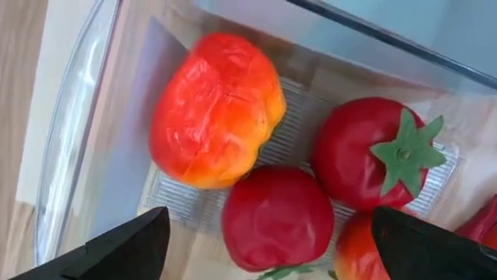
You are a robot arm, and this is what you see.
**Question:** width check, the red tomato at <279, 209> vs 0.1 m: is it wider
**Answer:** No.

**Question:** Estimate how far from the lens the red tomato at <279, 209> is. Use m. Tell me briefly.
**Answer:** Roughly 0.155 m.

**Question:** What's the distance to the green calyx at <408, 156> from the camera position? Use m. Tell me briefly.
**Answer:** 0.147 m or so.

